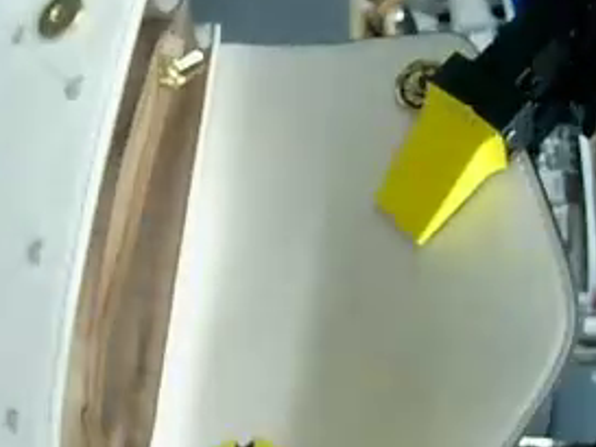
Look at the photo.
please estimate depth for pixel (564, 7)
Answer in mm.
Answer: approximately 110 mm
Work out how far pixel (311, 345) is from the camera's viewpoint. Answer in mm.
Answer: approximately 139 mm
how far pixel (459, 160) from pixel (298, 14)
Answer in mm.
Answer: approximately 519 mm
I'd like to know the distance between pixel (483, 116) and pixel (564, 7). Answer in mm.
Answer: approximately 48 mm
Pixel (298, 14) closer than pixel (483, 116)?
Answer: no
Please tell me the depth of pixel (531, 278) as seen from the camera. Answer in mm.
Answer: approximately 118 mm
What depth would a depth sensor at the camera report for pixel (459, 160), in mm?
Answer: approximately 120 mm
